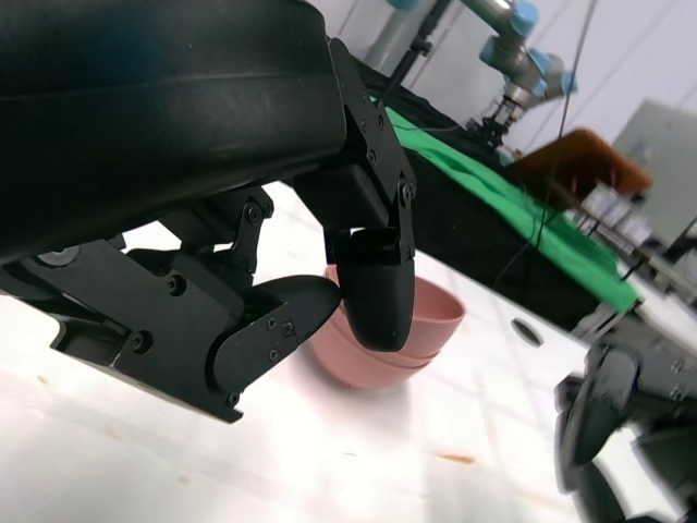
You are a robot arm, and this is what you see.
Operator: What is the depth value of the surface at column 352, row 126 (inches)?
Robot: 4.5 inches
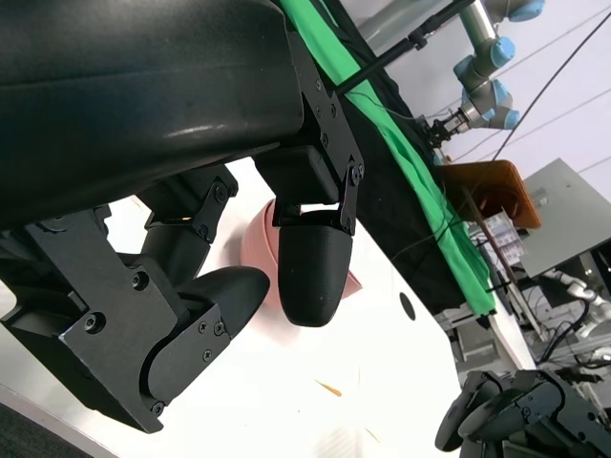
Operator: What is the depth value of the surface at column 466, row 315 (inches)?
Robot: 44.9 inches
